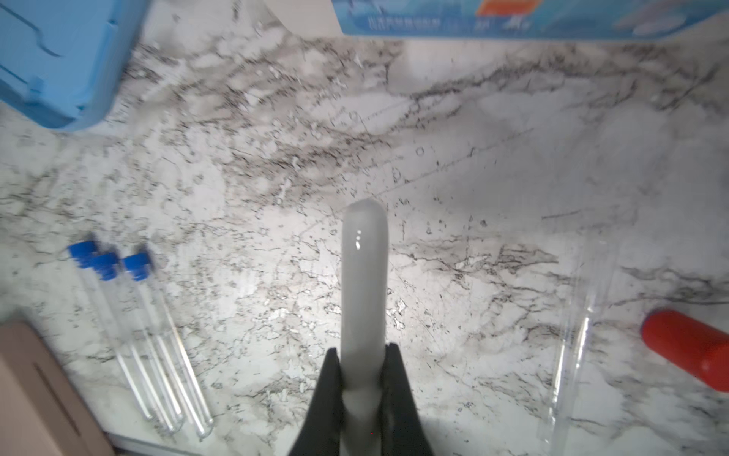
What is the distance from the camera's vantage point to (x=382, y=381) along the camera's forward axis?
7.9 centimetres

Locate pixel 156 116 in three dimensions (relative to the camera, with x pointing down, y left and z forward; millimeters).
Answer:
(-77, 158, 205)

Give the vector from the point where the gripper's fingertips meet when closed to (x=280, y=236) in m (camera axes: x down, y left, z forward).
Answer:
(-0.038, 0.057, 0.107)

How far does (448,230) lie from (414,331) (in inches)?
3.04

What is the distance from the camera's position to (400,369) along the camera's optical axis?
8.0 centimetres

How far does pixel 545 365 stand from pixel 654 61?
0.199 m

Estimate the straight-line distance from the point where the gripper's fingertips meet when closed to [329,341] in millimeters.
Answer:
121

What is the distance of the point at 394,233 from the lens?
7.48 inches

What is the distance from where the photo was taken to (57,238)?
230 mm

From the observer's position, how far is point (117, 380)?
0.782ft

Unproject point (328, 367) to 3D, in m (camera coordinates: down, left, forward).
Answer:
(0.044, 0.008, 0.081)

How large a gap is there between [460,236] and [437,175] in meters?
0.044

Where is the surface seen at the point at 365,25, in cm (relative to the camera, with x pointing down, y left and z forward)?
(-10.8, -0.7, 15.2)

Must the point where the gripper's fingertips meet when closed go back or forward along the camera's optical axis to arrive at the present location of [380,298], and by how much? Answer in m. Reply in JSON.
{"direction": "back", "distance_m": 0.017}

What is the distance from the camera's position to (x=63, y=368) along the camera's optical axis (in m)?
0.245

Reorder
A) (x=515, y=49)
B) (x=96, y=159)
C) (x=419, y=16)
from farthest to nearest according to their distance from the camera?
1. (x=96, y=159)
2. (x=515, y=49)
3. (x=419, y=16)

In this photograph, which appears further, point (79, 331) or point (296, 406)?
point (79, 331)

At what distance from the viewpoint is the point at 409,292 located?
193mm

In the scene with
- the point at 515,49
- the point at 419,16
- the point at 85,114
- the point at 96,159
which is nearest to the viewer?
the point at 419,16

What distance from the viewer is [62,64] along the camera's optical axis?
0.204m

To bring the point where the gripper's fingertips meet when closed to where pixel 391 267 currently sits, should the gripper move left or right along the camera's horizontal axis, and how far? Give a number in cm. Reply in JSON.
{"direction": "right", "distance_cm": 3.0}

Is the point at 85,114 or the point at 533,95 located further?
the point at 85,114

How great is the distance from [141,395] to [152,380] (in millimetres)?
20

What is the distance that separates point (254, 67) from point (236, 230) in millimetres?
117

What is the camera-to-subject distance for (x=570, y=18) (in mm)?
134

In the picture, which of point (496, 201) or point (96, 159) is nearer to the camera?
point (496, 201)

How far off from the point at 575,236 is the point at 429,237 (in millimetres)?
97
